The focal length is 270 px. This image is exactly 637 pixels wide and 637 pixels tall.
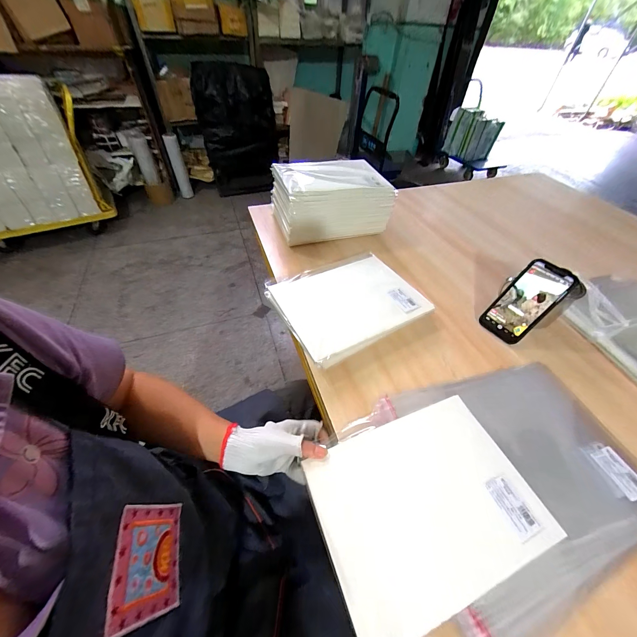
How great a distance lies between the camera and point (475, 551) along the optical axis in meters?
0.307

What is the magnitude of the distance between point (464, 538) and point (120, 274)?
220.7 centimetres

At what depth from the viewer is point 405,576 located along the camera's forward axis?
298 mm

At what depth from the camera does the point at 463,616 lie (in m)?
0.272

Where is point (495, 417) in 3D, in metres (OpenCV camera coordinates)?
(0.271, 0.152, 0.416)

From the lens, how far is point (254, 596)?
1.173 feet

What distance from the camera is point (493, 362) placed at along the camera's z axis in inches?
19.36

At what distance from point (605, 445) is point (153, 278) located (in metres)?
2.152

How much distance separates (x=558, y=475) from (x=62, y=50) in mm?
3036

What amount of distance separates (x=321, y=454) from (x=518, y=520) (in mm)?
242

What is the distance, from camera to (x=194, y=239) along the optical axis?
206.4 cm

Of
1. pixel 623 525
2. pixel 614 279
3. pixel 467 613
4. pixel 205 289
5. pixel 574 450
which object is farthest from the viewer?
pixel 205 289

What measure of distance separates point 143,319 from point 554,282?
1.841 metres

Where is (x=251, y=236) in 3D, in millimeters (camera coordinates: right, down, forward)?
(-502, -617, 2041)

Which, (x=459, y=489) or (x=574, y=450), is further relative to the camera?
(x=574, y=450)

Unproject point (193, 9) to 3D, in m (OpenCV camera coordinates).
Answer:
(-0.812, -2.016, 1.775)

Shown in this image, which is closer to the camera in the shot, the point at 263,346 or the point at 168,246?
the point at 263,346

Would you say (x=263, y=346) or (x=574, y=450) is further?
(x=263, y=346)

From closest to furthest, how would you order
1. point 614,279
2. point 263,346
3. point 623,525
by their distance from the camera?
point 623,525 < point 614,279 < point 263,346

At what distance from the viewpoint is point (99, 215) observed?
6.480 feet

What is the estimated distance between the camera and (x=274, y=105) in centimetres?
232.6

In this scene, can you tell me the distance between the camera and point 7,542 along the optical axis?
155mm

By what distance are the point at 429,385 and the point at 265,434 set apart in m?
0.273
